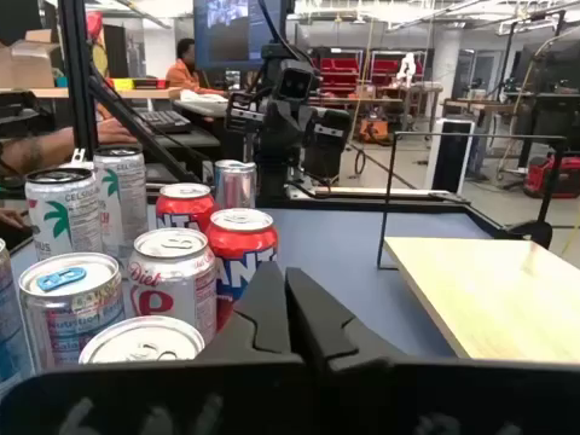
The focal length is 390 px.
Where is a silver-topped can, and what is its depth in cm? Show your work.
Pixel: (150, 337)
Opposite edges: (91, 341), (201, 336)
Apparent span = sqrt((201 - 91)^2 + (341 - 336)^2) = 110 px
Real span: about 5.2 cm
Distance = focal length * real span / apparent span = 390 * 5.2 / 110 = 18.4 cm
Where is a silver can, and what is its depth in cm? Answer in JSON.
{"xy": [62, 189], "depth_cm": 32.5}
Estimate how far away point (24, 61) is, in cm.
271.5
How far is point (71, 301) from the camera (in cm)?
20.4
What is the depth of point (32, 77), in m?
2.758
